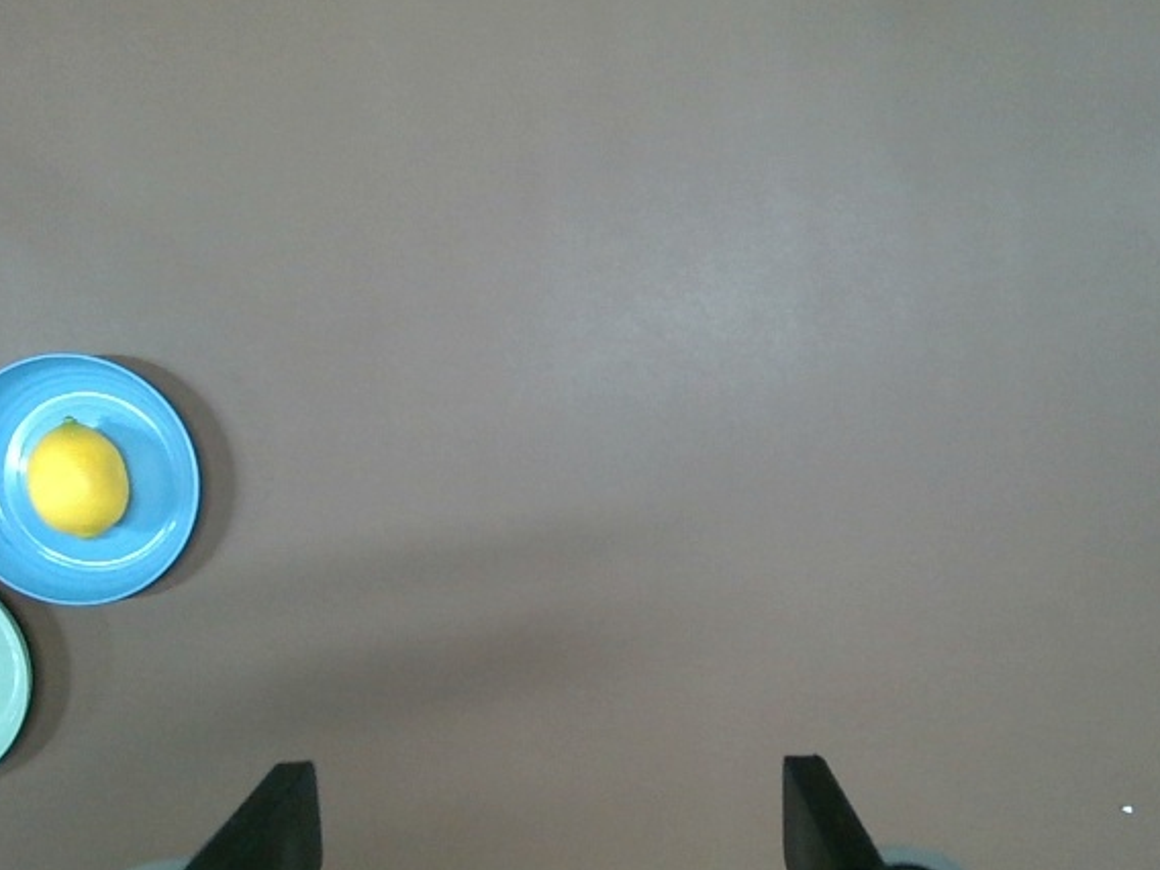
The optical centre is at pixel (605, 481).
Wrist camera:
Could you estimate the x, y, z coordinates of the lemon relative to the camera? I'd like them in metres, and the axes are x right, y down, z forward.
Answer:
(-0.390, -0.003, 0.578)
